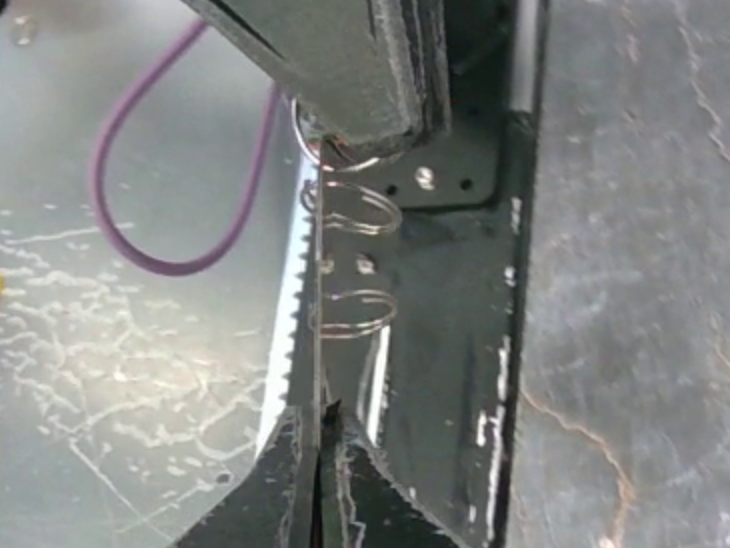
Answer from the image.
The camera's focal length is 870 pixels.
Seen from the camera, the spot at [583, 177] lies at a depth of 0.41 m.
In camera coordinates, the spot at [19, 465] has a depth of 0.50 m.
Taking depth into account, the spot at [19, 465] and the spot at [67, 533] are 0.06 m apart.
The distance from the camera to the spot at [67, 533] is 0.47 m.
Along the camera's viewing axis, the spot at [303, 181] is 0.48 m out.
